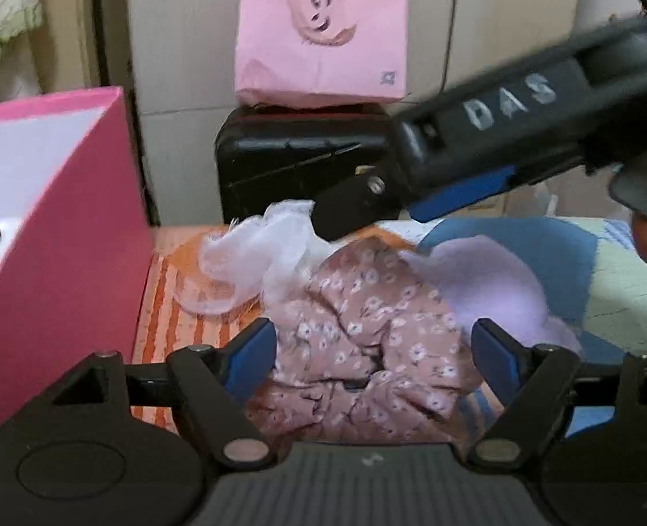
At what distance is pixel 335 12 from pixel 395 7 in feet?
0.377

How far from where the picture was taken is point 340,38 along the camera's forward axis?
704 mm

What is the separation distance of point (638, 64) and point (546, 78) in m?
0.025

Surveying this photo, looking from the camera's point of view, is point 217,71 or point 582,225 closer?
point 582,225

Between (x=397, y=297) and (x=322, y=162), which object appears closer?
(x=397, y=297)

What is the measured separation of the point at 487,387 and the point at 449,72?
880 mm

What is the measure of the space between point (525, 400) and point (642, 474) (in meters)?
0.031

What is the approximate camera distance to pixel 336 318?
17.6 centimetres

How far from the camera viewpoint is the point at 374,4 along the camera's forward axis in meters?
0.688

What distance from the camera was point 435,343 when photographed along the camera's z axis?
0.164 m

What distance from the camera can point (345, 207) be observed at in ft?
0.506

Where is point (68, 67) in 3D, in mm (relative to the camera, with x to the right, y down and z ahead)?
(-654, -464, 852)

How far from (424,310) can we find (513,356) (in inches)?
2.63

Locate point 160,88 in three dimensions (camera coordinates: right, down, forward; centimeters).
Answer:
(-36.1, -36.5, 82.8)

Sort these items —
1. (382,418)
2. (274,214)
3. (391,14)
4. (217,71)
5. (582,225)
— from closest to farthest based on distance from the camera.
1. (382,418)
2. (274,214)
3. (582,225)
4. (391,14)
5. (217,71)

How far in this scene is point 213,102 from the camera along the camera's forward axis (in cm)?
86.7

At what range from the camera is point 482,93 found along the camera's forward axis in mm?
89

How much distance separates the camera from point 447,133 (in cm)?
9.5

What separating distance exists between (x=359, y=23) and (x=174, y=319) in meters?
0.678

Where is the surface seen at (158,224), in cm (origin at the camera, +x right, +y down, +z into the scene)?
(-43.9, -9.5, 107.6)

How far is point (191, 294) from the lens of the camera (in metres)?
0.242

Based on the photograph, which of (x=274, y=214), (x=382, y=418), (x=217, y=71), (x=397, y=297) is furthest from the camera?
(x=217, y=71)

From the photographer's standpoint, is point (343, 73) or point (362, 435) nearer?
point (362, 435)
